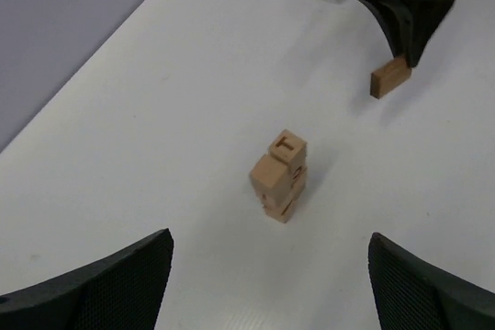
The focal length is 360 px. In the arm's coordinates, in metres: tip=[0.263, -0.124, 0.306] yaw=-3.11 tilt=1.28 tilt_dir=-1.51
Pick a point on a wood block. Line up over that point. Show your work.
Wood block: pixel (387, 78)
Spot straight below the gripper: (299, 309)
Offset right in the picture ≈ 0.105 m
Offset up in the picture ≈ 0.240 m
Picture right, in the arm's axes = (cos(yaw), sin(yaw)) = (cos(-3.11), sin(-3.11)) = (-1.000, -0.032)
Picture up, in the arm's axes = (-sin(yaw), cos(yaw)) = (0.032, -1.000)
Move = offset right · picture right + offset up · picture up = 0.105 · (-1.000, -0.032) + 0.240 · (0.032, -1.000) = (-0.097, -0.243) m
Target = tip + move = (0.263, -0.124) + (-0.097, -0.243) = (0.166, -0.367) m
Distance to move = √((-0.097)² + (-0.243)²) = 0.262 m
Lined up before the move (within 0.02 m)? 0.262 ≥ 0.02, so no
